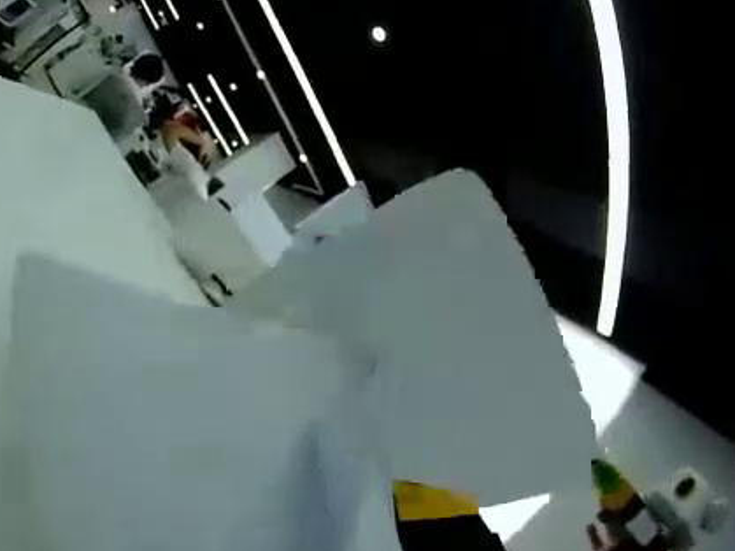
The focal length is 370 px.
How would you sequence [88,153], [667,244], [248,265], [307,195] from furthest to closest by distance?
[307,195]
[667,244]
[248,265]
[88,153]

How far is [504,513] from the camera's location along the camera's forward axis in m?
2.011

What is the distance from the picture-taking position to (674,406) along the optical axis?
2.024m

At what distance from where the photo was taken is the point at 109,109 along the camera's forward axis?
160.9 centimetres

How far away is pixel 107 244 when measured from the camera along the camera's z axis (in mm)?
307

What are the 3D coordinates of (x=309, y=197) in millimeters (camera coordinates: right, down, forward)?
(-996, -1361, 6276)

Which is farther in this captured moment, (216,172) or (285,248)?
(216,172)

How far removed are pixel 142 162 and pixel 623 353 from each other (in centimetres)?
428.1

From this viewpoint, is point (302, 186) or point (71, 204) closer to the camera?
point (71, 204)

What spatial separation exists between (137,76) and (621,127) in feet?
8.949

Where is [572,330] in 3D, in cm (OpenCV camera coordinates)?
(183.2, 45.9, 291.3)

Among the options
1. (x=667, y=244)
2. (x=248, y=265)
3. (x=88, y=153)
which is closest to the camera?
(x=88, y=153)

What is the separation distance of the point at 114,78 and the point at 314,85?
2.949 meters

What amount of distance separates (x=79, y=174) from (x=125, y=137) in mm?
1955

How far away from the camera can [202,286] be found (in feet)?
2.413

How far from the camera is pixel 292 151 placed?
609.6 cm

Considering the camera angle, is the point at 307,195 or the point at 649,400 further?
the point at 307,195

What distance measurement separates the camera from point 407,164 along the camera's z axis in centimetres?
387.2

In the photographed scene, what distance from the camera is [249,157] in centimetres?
570.2

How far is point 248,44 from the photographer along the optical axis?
4.529m

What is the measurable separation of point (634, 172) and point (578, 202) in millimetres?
569

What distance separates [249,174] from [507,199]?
4361mm

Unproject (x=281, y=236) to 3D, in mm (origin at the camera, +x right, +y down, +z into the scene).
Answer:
(-277, -130, 1175)
